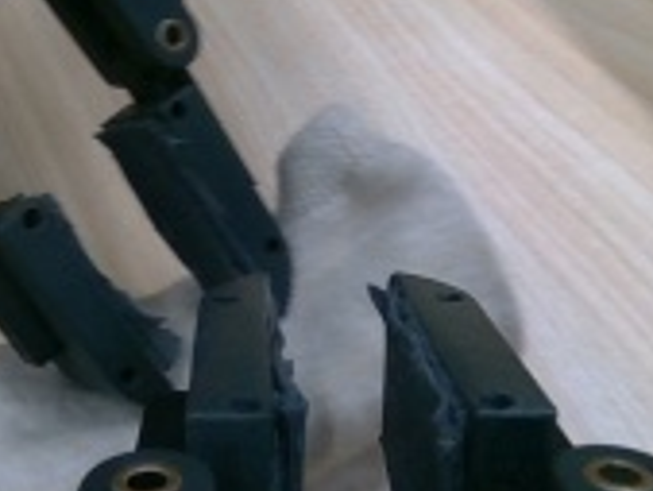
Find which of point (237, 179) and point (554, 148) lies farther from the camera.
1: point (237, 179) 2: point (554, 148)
2: point (554, 148)
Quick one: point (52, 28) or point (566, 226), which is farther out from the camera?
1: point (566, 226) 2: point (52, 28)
2: point (52, 28)
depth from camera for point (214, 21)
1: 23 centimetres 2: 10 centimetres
1: 23 centimetres
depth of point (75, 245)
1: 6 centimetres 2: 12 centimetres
2: 12 centimetres
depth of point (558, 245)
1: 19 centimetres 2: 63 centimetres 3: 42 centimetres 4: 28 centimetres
1: 19 centimetres
